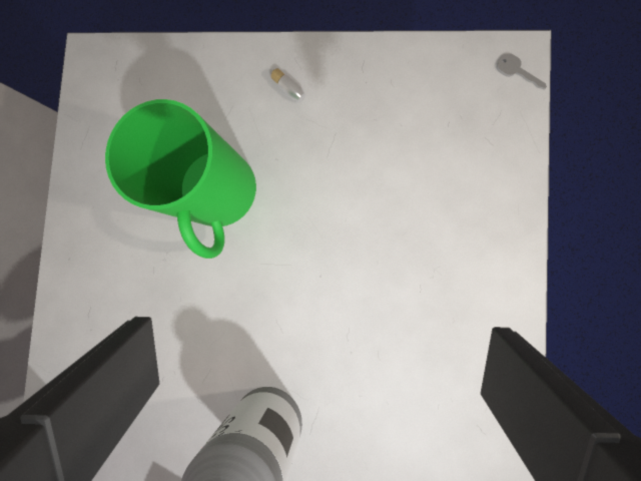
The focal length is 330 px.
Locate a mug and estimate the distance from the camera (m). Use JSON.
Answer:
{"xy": [172, 163], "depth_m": 0.325}

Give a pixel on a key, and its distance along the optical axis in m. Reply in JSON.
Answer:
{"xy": [516, 68], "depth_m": 0.329}

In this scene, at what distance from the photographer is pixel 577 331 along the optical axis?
104.4cm

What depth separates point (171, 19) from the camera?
1256 millimetres

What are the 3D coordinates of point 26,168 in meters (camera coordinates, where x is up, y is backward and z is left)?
(0.128, -0.587, 0.524)

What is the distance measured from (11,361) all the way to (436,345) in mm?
714

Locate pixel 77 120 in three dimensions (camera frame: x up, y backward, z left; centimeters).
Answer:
(13.6, -37.4, 27.6)

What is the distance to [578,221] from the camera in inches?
42.05

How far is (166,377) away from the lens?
343mm

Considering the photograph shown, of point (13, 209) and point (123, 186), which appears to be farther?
point (13, 209)

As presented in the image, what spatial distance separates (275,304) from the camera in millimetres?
338

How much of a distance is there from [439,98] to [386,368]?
0.277 metres

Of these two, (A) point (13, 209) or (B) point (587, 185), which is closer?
(A) point (13, 209)

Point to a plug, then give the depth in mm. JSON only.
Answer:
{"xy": [287, 85], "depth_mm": 338}

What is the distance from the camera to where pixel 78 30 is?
1290 millimetres

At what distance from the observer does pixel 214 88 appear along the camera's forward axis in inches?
14.22

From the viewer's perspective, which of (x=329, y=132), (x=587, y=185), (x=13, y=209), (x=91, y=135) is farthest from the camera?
(x=587, y=185)

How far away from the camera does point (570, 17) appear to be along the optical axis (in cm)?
111.8

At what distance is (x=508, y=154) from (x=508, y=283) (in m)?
0.127

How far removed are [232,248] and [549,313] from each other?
3.648 feet

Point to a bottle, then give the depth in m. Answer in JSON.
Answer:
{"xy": [251, 441], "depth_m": 0.234}
